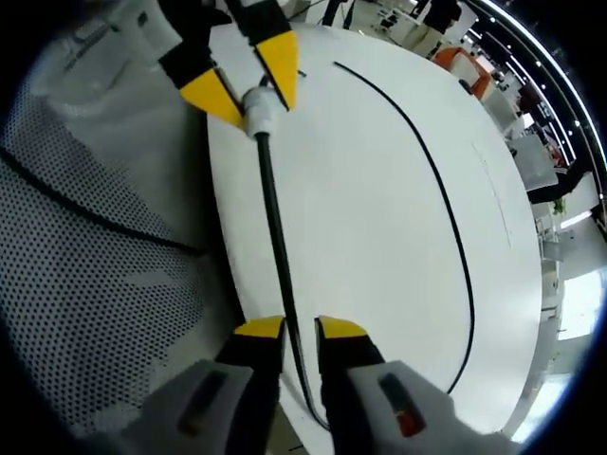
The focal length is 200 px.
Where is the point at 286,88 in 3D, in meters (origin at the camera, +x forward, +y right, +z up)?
(0.091, -0.009, 0.078)

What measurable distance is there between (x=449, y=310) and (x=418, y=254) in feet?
0.328

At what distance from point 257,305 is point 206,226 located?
8.9 centimetres

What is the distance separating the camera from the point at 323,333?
3.58 inches

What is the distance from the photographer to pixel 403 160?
9.39 inches

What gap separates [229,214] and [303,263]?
0.262 feet

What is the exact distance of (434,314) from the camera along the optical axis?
0.637 feet

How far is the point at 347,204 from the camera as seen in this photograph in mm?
201

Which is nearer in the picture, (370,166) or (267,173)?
(267,173)

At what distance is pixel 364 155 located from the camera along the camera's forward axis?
223 mm

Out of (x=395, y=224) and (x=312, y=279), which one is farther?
(x=395, y=224)

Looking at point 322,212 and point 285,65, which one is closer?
point 285,65

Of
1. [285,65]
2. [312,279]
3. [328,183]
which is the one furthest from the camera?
[328,183]

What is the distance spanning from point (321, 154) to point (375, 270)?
135 mm

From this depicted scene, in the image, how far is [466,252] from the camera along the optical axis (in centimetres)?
23.1

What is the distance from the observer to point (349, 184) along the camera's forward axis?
207 millimetres

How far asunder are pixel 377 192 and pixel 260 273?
15.2 cm

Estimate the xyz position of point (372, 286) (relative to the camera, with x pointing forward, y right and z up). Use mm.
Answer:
(185, 68, -57)

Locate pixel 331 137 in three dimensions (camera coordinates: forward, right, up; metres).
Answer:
(0.219, 0.033, 0.108)

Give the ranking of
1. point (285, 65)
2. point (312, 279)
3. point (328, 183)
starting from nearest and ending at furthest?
1. point (285, 65)
2. point (312, 279)
3. point (328, 183)

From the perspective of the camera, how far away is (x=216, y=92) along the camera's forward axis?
7.9 centimetres

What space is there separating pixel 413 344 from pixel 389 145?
0.842 feet

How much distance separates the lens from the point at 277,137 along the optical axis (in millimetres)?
202
